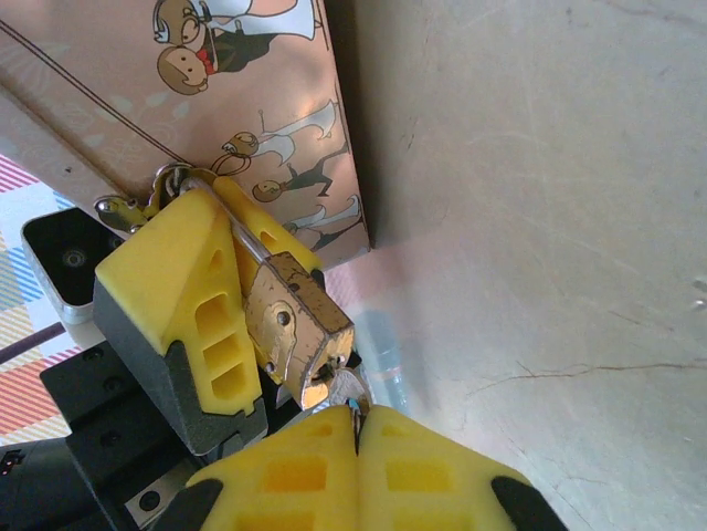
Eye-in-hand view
(1) Please report the distance between the lens and the small silver key at column 350, row 388.
Solution: 9.5 cm
(2) dist the brass padlock at column 289, row 321 to the pink tin at column 166, row 123?
Solution: 5.9 cm
(3) From this vantage point, how far off is the brass padlock at column 289, row 321?
Solution: 10.5 cm
(4) Tell me which of the surface at column 355, row 285 and the surface at column 563, row 362 sits nearer to the lens.
Solution: the surface at column 563, row 362
(5) Depth reading at the pink tin at column 166, row 123?
Solution: 10.9 cm
(6) How do the surface at column 533, row 164 and the surface at column 102, row 217 compare, which is closer to the camera?
Solution: the surface at column 533, row 164
(7) Of the two, the surface at column 37, row 424 and the surface at column 230, row 427, which is closest to the camera?
Solution: the surface at column 230, row 427
